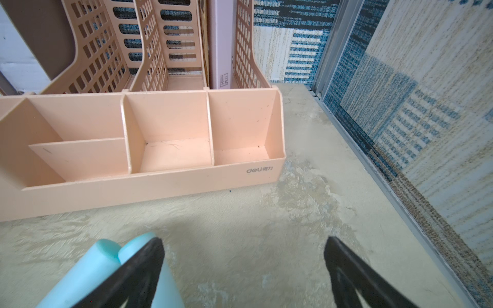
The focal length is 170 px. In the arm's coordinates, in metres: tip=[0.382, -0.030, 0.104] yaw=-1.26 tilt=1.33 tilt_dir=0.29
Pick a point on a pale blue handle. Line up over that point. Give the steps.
Pale blue handle: at (98, 263)
Spot straight below the gripper: (234, 295)
Offset right in the image ≈ -0.099 m
Offset up in the image ≈ 0.005 m
Image right, in the arm's axes = (cos(yaw), sin(yaw)) = (cos(-1.26), sin(-1.26)) = (0.306, -0.952)
Image up, in the arm's axes = (-sin(yaw), cos(yaw)) = (0.952, 0.306)
Move = offset right · image right + offset up · image up = -0.099 · (0.306, -0.952) + 0.005 · (0.952, 0.306) = (-0.026, 0.096) m
New position = tip + move = (0.382, -0.030) + (-0.026, 0.096) = (0.356, 0.066) m
Distance to move = √((-0.026)² + 0.096²) = 0.099 m
Already lined up (within 0.02 m)? 0.099 ≥ 0.02, so no
